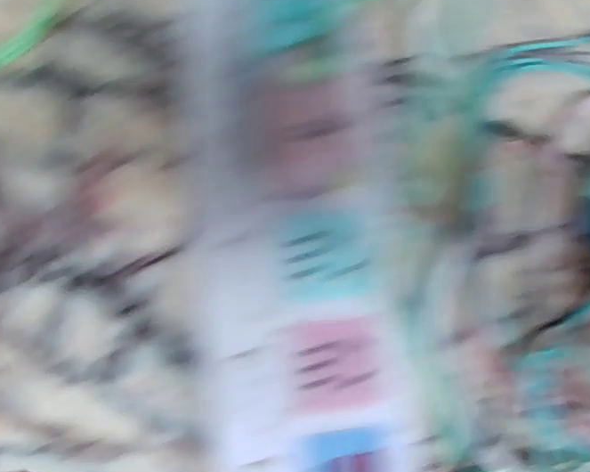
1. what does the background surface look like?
It's a busy, blurry mix of beige and dark patches, with some teal and reddish areas.
2. How far is the spot at (157, 0) from where the picture was taken, in cm? Tell me briefly.
Maybe 26.7 cm.
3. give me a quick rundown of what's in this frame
A long white strip with teal, pink and blue square patches runs down the middle, with dark marks on several of the patches. Around it is a busy beige and dark patterned background with teal lines on the right. The whole image is badly blurred.
4. What distance separates the spot at (32, 237) from the camera, in cm? Tell me briefly.
Somewhere near 24.0 cm.
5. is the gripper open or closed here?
Can't tell, no gripper visible
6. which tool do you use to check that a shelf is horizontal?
A spirit level
7. How far is the white power strip located at (320, 321) from me, looking through this camera, in cm? Tell me briefly.
Looks like 22.2 cm.
